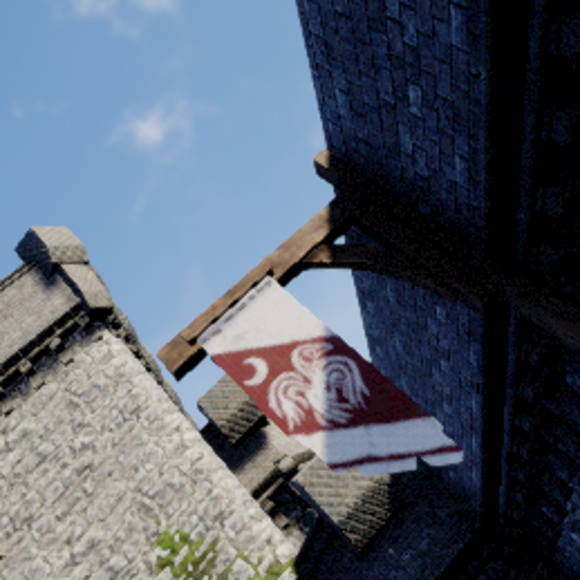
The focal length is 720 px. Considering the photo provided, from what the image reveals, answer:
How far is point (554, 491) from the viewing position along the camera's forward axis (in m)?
12.7

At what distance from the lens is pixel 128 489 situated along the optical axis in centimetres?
1900

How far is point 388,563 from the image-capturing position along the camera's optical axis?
1610cm

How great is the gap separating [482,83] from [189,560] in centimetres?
1465

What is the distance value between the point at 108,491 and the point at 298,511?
6.23 metres

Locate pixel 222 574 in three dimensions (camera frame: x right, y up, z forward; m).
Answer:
(-1.59, -5.97, 17.65)

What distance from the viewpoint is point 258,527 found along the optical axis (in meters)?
18.1

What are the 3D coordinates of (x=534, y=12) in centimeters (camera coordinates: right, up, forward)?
(185, 213, 523)

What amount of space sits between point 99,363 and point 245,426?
511 centimetres

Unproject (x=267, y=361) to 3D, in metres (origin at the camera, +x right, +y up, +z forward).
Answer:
(-0.26, -0.65, 7.85)

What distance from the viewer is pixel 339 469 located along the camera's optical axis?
717 centimetres

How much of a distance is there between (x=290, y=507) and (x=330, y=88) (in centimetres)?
1699

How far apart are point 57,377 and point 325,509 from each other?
356 inches

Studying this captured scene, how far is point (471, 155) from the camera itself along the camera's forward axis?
23.4ft

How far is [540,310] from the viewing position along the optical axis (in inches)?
309

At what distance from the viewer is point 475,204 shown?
7.71 metres

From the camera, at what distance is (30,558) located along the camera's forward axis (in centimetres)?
1856
